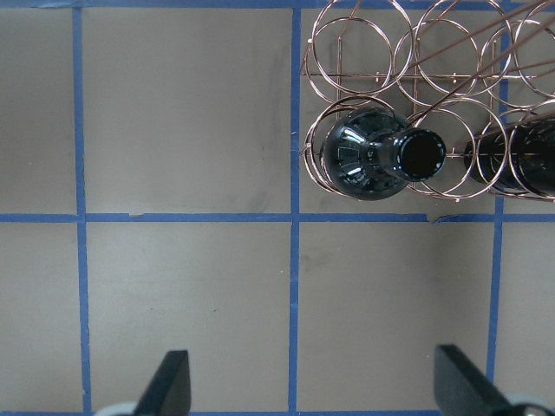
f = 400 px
Question: What is the full left/right, up/down, forward/back move of the jaws toward the bottle near 373,153?
1) right by 49 mm / down by 85 mm / forward by 112 mm 2) left by 49 mm / up by 85 mm / forward by 112 mm 3) right by 49 mm / up by 85 mm / forward by 112 mm 4) left by 49 mm / down by 85 mm / forward by 112 mm
Answer: 3) right by 49 mm / up by 85 mm / forward by 112 mm

